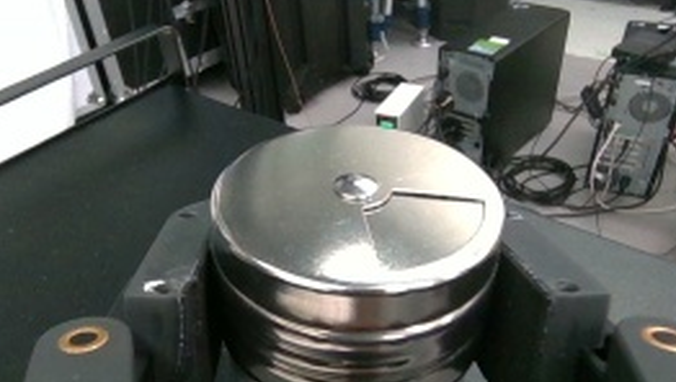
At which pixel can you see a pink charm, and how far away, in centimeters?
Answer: I'd need a view that shows the pink charm, and this one doesn't.
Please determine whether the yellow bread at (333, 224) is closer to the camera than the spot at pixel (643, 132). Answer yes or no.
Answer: I can't find the yellow bread in this picture.
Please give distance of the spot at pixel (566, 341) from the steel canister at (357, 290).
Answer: Roughly 3.1 cm in a straight line.
